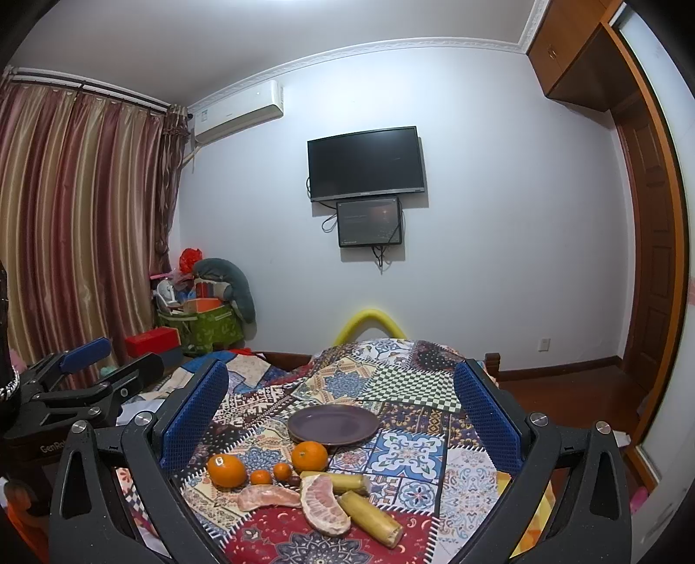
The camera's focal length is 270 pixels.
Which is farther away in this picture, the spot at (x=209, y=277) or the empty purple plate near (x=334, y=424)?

spot at (x=209, y=277)

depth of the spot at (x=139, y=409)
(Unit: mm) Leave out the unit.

721

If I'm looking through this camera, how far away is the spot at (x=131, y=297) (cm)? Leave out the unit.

150.9

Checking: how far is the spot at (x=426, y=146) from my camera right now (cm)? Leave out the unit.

146.2

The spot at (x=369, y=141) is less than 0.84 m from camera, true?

nope

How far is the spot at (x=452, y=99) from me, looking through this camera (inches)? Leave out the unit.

52.9

